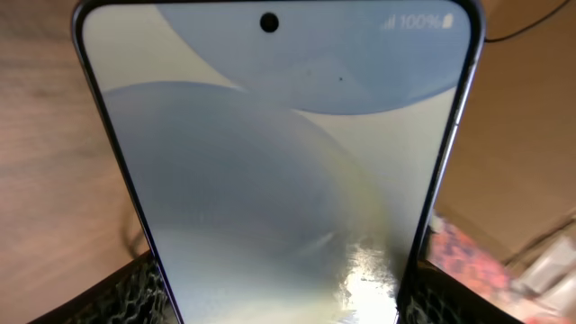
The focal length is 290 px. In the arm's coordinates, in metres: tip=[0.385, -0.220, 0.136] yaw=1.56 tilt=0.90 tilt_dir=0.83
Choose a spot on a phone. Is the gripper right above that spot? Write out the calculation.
Phone: pixel (281, 103)
Spot straight below the gripper: (285, 266)
Gap right in the picture ≈ 0.013 m
Gap up in the picture ≈ 0.052 m
Picture right, in the arm's axes = (cos(yaw), sin(yaw)) = (cos(1.56), sin(1.56)) = (0.011, 1.000)
Picture up, in the arm's axes = (-sin(yaw), cos(yaw)) = (-1.000, 0.011)
Move = gap right × picture right + gap up × picture up = 0.013 × (0.011, 1.000) + 0.052 × (-1.000, 0.011) = (-0.052, 0.014) m
Goal = tip + move = (0.385, -0.220) + (-0.052, 0.014) = (0.333, -0.206) m
Distance to move = √((-0.052)² + 0.014²) = 0.054 m
Lined up (within 0.02 m)? 0.054 ≥ 0.02, so no
